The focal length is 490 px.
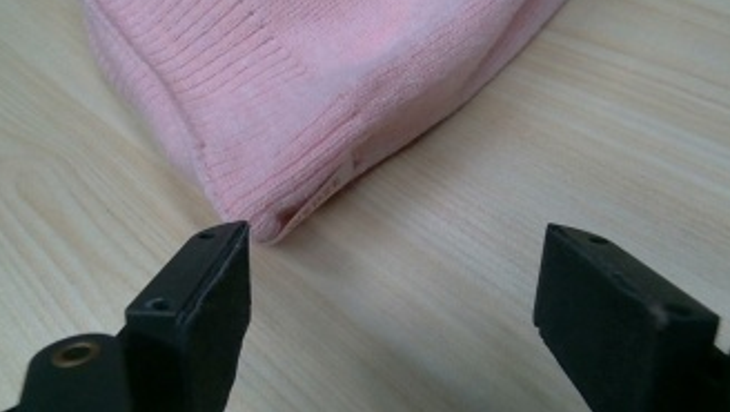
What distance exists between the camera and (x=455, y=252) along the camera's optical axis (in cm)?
13.7

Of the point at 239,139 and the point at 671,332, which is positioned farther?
the point at 239,139

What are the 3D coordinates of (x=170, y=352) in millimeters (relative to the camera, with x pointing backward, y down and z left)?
(-64, 20, 26)

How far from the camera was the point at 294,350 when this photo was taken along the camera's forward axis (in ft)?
0.429

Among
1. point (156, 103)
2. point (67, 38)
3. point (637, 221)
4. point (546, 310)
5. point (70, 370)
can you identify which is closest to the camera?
point (70, 370)

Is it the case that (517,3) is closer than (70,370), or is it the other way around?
(70,370)

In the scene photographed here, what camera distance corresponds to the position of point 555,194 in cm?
14.0

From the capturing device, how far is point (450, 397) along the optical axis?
0.120 meters

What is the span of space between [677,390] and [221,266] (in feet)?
0.229

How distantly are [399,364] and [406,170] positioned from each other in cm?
5.8

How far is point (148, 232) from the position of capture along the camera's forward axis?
0.155 metres

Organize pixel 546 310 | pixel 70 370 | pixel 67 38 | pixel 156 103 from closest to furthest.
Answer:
pixel 70 370 → pixel 546 310 → pixel 156 103 → pixel 67 38

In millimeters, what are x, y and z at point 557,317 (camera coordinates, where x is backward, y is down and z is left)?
(-90, 21, -36)

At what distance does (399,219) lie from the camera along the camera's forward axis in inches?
5.67

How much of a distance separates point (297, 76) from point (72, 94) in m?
0.103

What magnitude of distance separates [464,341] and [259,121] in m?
0.084

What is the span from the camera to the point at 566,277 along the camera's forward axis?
87mm

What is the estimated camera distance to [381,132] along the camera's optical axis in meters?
0.133

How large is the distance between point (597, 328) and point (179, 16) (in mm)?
160

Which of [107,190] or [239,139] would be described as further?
[107,190]

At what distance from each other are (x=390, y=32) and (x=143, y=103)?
0.285 ft

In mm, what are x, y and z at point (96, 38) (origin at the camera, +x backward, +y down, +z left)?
(-180, -63, 102)

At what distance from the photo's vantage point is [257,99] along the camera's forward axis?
15.0 centimetres
